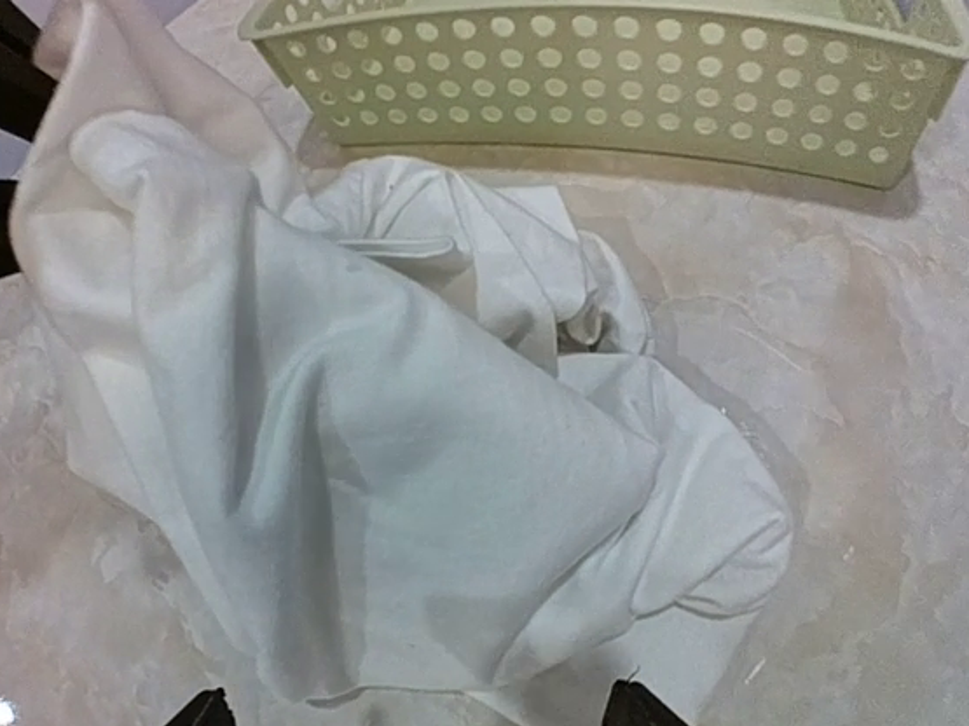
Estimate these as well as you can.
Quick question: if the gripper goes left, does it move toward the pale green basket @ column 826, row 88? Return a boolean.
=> False
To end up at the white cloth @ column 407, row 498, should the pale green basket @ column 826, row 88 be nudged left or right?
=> left
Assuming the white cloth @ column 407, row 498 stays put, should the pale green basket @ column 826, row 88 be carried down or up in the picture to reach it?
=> down
